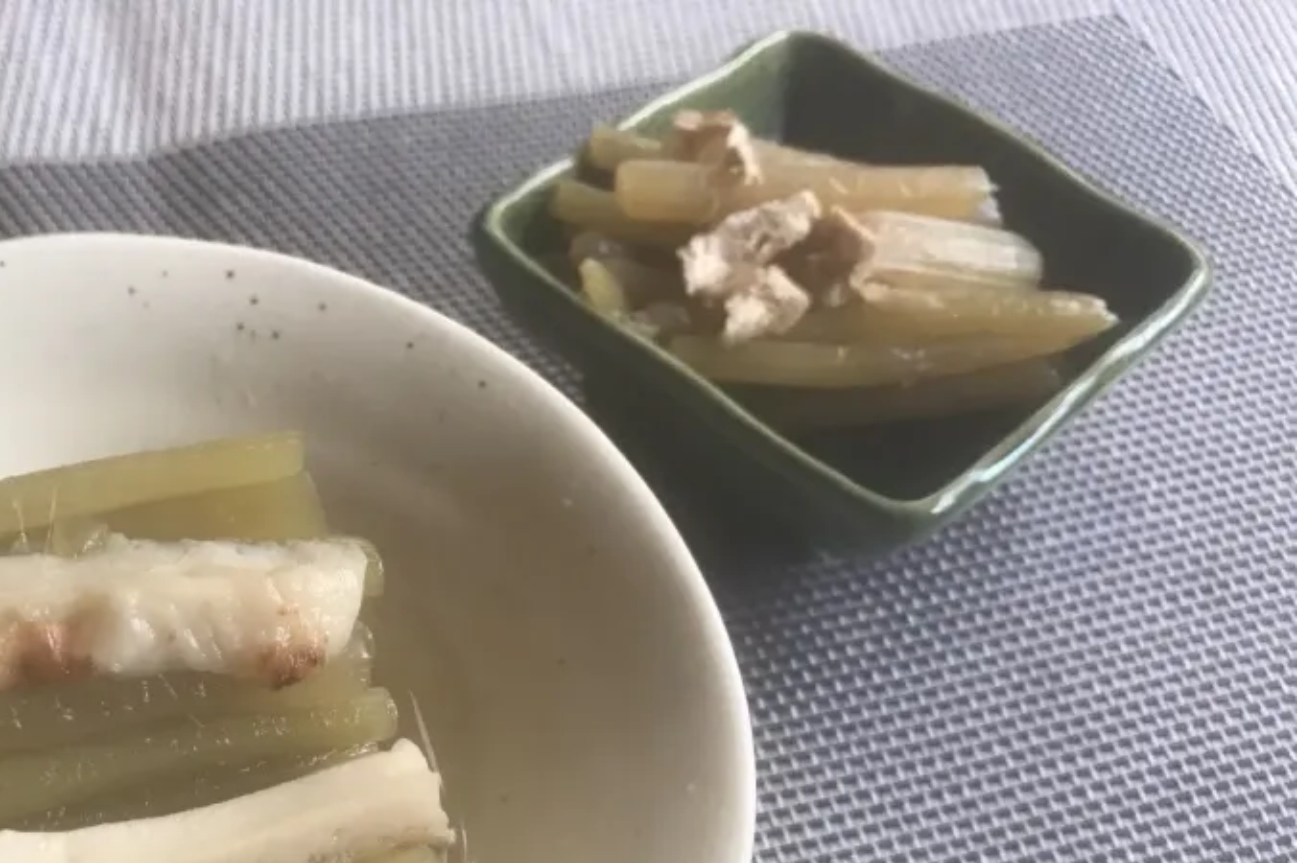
Q1. I'd like to know which is nearer the camera: the white fish cake at [54, 618] or the green square dish.
A. the green square dish
B. the white fish cake
A1. B

Q2. I'd like to know the width of the green square dish.
A. 106 millimetres
B. 61 millimetres
C. 186 millimetres
A2. A

Q3. So how far away from us is the pale yellow vegetable piece at [48, 789] in this picture?
A. 585 millimetres
B. 282 millimetres
C. 1212 millimetres
D. 2514 millimetres
A3. B

